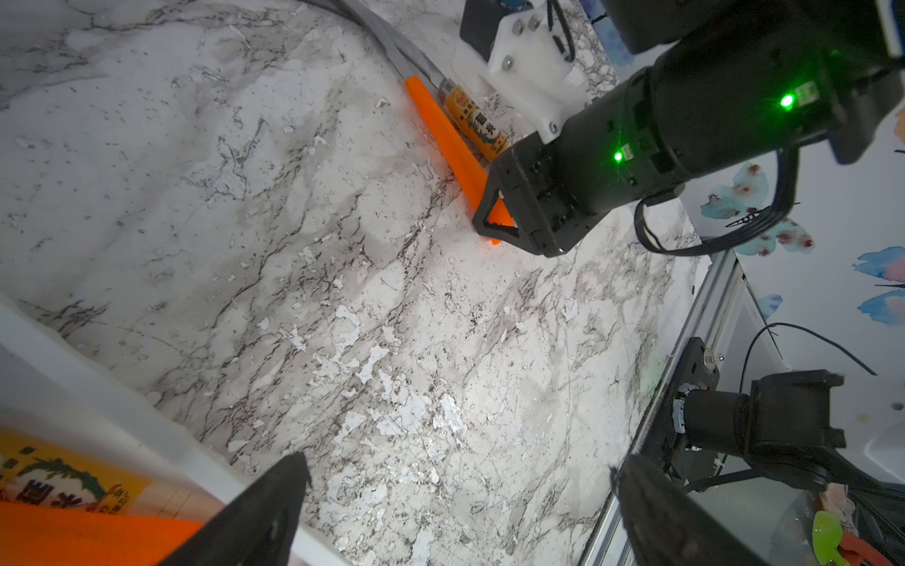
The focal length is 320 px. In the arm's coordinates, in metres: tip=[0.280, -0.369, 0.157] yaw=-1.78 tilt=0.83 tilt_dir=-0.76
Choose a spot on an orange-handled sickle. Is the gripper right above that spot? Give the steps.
Orange-handled sickle: at (469, 173)
Where the gripper would land: (353, 408)
Gap right in the image ≈ 0.078 m
Gap up in the image ≈ 0.172 m
Image right, in the arm's axes = (cos(yaw), sin(yaw)) = (cos(-1.78), sin(-1.78)) = (-0.208, -0.978)
Image up, in the arm's axes = (-sin(yaw), cos(yaw)) = (0.978, -0.208)
Move = gap right * image right + gap up * image up = 0.078 * (-0.208, -0.978) + 0.172 * (0.978, -0.208) = (0.152, -0.112) m
Target = tip + move = (0.280, -0.369) + (0.152, -0.112) = (0.432, -0.481) m
Distance to move = sqrt(0.152^2 + (-0.112)^2) = 0.189 m
Lined up (within 0.02 m)? 0.189 >= 0.02, so no
